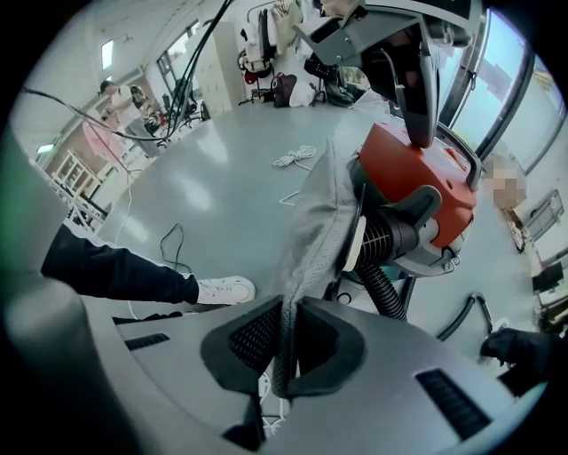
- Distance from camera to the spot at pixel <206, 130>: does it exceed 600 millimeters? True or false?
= True.
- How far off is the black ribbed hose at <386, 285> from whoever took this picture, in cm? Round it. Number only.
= 16
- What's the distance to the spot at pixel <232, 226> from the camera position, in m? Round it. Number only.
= 0.55
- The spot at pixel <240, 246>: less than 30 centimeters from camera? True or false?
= False.
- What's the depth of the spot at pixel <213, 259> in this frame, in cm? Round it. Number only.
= 49
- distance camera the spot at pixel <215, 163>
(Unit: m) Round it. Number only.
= 0.79
